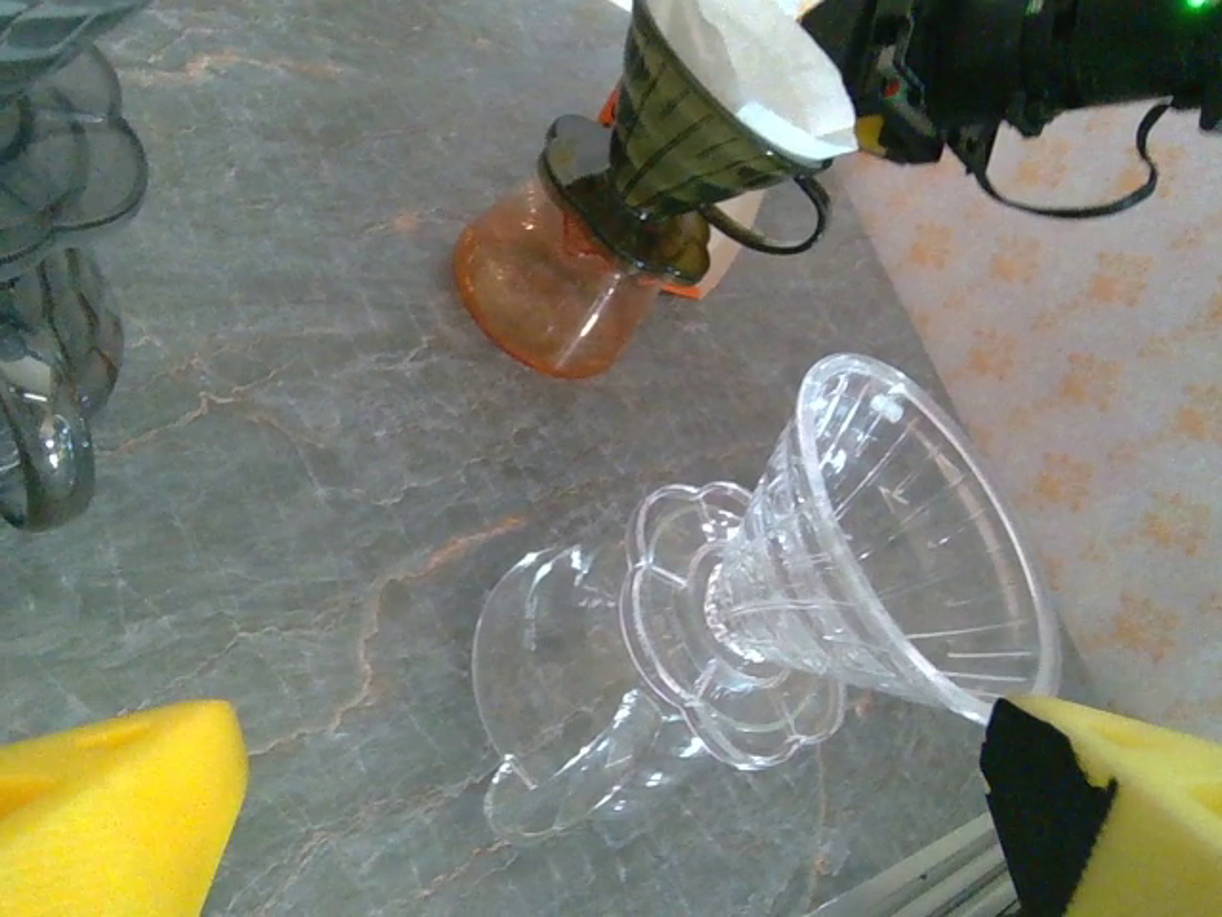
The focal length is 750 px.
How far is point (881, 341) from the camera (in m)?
0.69
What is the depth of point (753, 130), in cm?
26.6
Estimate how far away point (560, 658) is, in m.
0.32
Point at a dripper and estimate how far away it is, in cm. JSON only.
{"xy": [707, 635], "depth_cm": 23.2}
